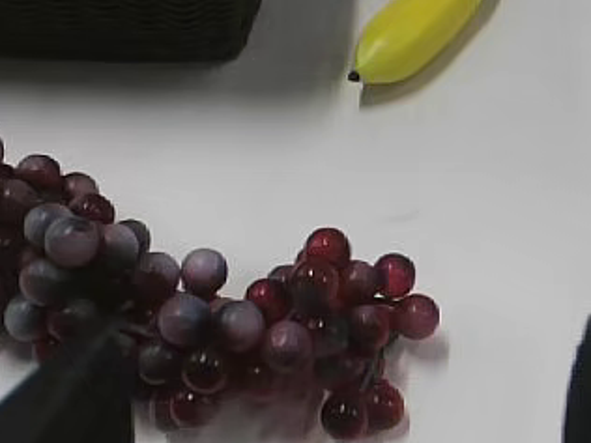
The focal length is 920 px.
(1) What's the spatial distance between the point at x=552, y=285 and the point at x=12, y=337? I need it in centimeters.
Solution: That's roughly 22.1 centimeters.
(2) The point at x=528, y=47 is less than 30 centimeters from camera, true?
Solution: No.
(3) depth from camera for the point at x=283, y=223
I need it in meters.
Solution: I'd say 0.418 meters.
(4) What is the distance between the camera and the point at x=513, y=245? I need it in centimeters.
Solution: That's 40.2 centimeters.
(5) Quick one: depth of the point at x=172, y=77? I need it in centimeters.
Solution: The camera is 47.8 centimeters from the point at x=172, y=77.
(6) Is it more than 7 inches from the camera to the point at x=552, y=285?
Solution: Yes.
